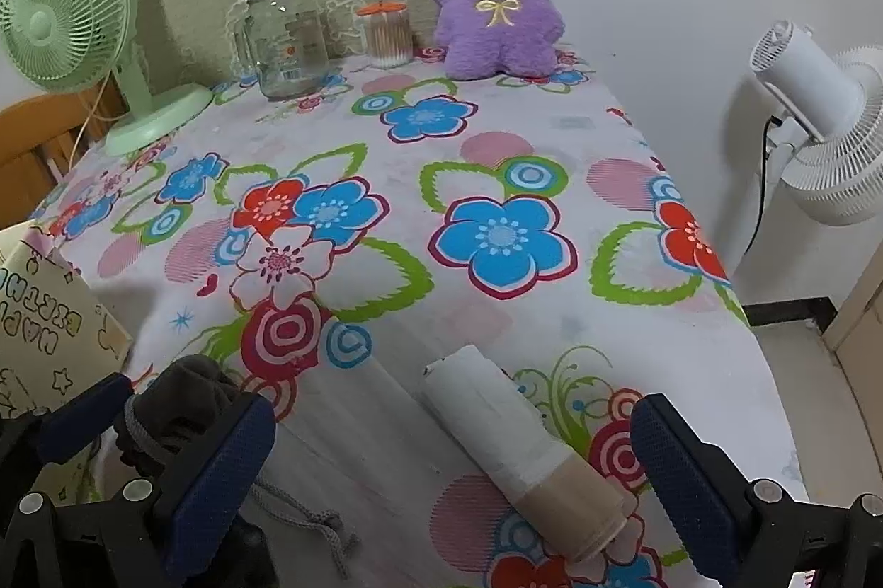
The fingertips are 4.3 cm off the tabletop.
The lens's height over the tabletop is 16.1 cm.
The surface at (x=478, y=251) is 0.0 cm above the tabletop.
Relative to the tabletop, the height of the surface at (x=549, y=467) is 1.5 cm.
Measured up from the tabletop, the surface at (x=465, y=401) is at 1.6 cm.
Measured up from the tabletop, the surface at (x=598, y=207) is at 0.0 cm.
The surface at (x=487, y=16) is 6.6 cm above the tabletop.
